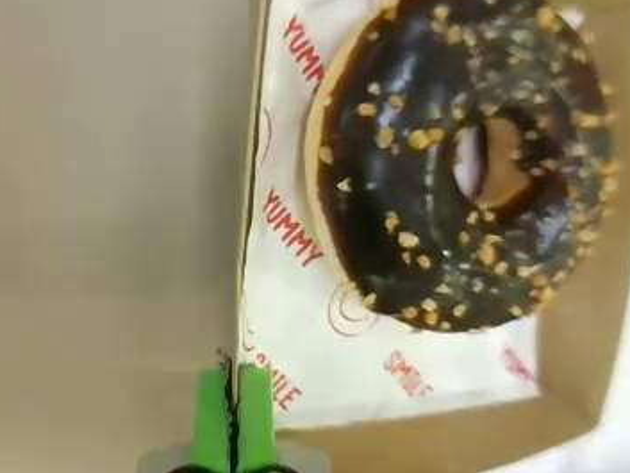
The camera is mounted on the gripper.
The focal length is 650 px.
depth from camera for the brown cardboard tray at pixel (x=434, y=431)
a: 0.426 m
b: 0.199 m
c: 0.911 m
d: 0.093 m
b
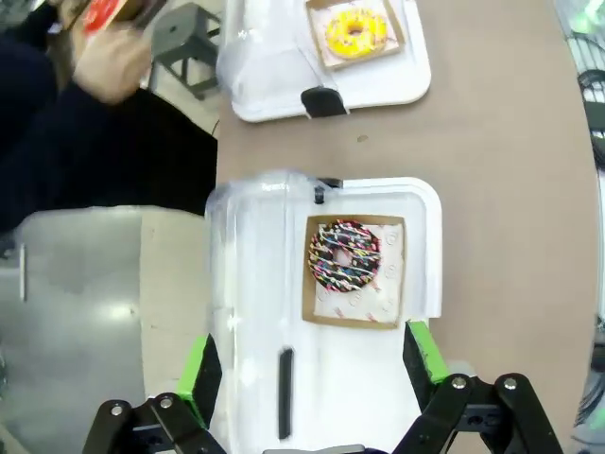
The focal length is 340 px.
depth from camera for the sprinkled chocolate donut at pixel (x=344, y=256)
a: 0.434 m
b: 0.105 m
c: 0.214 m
a
